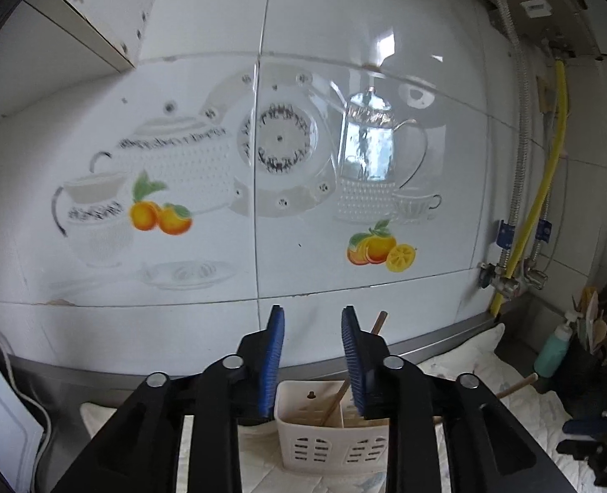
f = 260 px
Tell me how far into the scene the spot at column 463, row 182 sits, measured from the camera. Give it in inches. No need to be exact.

12

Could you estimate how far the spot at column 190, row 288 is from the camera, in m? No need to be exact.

0.25

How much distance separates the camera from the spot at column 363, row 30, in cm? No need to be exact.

20

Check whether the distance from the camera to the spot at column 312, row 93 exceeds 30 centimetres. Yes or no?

no

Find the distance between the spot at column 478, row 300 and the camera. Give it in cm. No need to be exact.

39

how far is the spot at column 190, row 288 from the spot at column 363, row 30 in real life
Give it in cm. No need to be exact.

34

